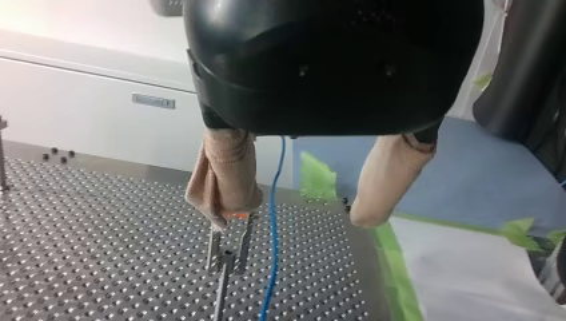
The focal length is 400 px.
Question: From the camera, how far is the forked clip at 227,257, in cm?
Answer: approx. 34.2 centimetres

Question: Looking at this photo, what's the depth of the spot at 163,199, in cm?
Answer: approx. 64.1 centimetres

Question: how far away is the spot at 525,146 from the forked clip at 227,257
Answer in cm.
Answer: approx. 107.0 centimetres

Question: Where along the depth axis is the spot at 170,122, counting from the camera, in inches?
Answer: approx. 46.6 inches

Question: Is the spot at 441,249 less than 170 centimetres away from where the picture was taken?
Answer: yes

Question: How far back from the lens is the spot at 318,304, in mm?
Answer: approx. 490 millimetres

